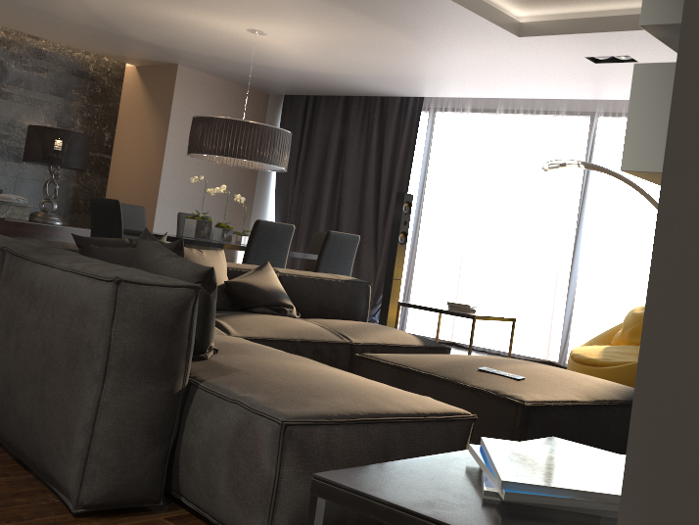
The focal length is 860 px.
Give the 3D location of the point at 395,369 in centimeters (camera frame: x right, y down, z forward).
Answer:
(20, 46, 372)

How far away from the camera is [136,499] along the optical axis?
260 centimetres

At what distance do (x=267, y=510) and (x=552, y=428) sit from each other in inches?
51.6

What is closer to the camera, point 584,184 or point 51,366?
point 51,366

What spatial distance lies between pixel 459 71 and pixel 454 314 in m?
3.01

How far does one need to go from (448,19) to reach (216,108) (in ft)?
14.2

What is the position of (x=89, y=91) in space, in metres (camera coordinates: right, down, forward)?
(-2.75, -1.83, 9.51)

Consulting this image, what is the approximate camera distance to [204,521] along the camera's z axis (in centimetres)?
262

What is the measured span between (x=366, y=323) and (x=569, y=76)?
10.6 ft

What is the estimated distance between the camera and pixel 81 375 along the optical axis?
2.57m

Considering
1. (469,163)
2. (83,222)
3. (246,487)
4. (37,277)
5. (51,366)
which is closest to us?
(246,487)

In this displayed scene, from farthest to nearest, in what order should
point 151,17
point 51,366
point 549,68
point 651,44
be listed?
point 151,17 → point 549,68 → point 651,44 → point 51,366

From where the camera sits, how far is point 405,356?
3881mm

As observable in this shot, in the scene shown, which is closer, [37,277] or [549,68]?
[37,277]

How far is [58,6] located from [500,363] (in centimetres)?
540

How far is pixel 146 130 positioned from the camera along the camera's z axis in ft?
30.8

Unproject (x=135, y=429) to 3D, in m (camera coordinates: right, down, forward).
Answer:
(-0.60, 0.47, 2.55)

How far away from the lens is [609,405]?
135 inches

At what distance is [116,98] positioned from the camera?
32.0 feet

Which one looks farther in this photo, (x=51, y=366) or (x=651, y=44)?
(x=651, y=44)

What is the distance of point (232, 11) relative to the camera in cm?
657

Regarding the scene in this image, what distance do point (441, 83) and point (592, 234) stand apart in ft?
6.67

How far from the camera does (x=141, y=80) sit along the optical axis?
9.54 m
